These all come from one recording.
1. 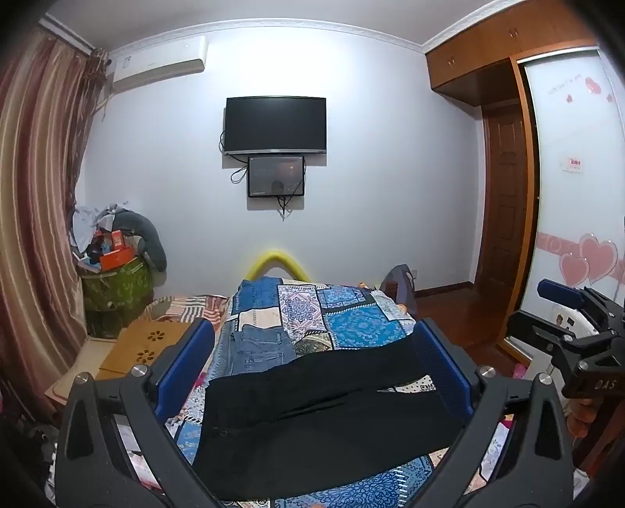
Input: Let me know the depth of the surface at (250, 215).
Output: Approximately 1.66 m.
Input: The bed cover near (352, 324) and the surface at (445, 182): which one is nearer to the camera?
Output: The bed cover near (352, 324).
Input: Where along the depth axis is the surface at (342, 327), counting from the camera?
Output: Approximately 0.83 m.
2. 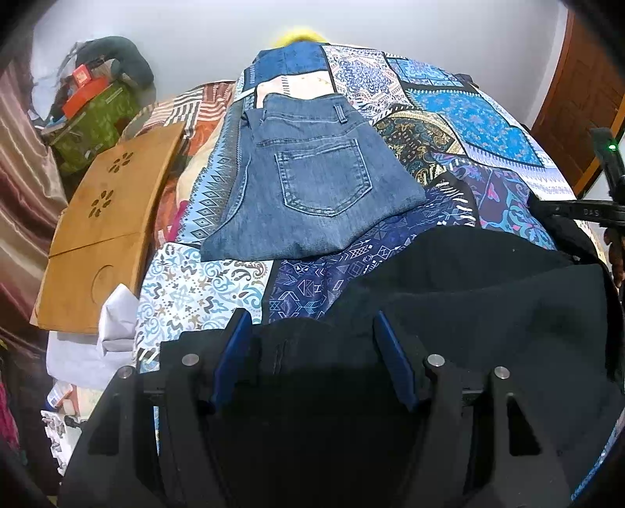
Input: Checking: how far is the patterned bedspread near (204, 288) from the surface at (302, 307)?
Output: Approximately 0.09 m.
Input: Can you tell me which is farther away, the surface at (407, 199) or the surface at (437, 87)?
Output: The surface at (437, 87).
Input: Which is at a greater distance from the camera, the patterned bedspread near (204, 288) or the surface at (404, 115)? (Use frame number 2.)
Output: The surface at (404, 115).
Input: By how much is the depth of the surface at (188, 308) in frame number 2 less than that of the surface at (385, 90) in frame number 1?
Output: 1.39 m.
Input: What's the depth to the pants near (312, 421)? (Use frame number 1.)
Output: Approximately 0.37 m.
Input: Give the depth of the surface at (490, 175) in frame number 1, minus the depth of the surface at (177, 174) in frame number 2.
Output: 1.37 m.
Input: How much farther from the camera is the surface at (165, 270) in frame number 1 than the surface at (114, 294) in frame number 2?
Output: 1.39 m.
